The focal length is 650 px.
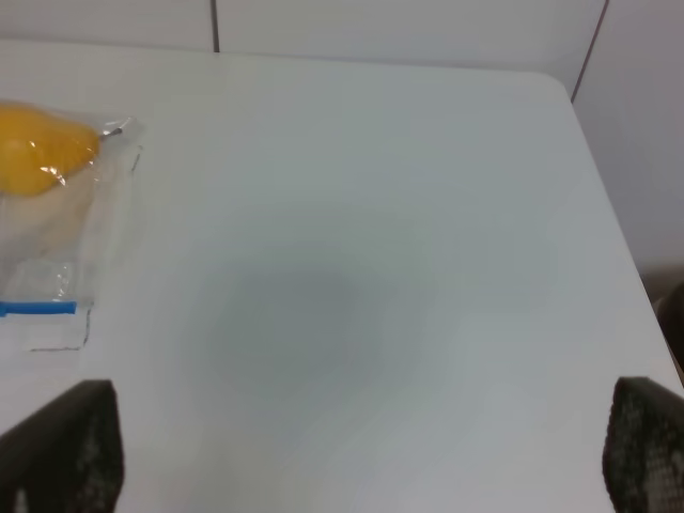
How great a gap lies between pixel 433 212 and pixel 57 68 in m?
0.40

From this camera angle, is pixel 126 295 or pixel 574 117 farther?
pixel 574 117

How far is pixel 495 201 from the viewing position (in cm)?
56.7

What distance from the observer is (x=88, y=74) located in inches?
25.39

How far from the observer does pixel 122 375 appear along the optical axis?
42.7 centimetres

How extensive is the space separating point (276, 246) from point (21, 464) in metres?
0.42

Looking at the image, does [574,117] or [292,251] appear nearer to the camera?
[292,251]

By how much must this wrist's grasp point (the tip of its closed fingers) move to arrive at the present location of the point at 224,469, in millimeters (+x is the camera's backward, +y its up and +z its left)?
(-270, -97, 74)

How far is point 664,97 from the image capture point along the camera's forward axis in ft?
2.45

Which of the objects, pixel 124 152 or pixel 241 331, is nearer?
pixel 241 331

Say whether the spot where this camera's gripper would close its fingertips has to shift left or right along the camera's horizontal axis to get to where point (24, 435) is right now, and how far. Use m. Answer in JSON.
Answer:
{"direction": "left", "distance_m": 0.050}

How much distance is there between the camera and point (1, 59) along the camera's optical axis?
2.132ft

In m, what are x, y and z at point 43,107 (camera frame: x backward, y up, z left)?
(-0.605, 0.138, 0.277)

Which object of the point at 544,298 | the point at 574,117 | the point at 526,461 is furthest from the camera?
the point at 574,117

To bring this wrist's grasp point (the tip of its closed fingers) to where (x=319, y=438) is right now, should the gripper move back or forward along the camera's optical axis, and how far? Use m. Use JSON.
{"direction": "forward", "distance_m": 0.288}

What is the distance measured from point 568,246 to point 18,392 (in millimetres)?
419

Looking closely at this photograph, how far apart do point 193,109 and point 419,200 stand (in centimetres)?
23.5

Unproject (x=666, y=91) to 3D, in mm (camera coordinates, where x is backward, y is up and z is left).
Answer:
(-741, 187, -362)

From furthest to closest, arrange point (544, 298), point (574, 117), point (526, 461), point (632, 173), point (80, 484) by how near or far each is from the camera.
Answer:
1. point (632, 173)
2. point (574, 117)
3. point (544, 298)
4. point (526, 461)
5. point (80, 484)

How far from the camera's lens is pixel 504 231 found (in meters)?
0.54

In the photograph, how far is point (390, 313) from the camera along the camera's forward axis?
0.48m

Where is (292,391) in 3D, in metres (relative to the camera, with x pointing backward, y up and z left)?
(-0.428, -0.088, 0.034)

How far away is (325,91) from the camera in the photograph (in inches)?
25.91

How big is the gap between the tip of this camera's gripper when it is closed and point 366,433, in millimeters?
304

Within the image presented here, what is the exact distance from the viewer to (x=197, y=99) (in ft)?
2.07

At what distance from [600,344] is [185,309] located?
29.9 centimetres

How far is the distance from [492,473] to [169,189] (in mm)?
336
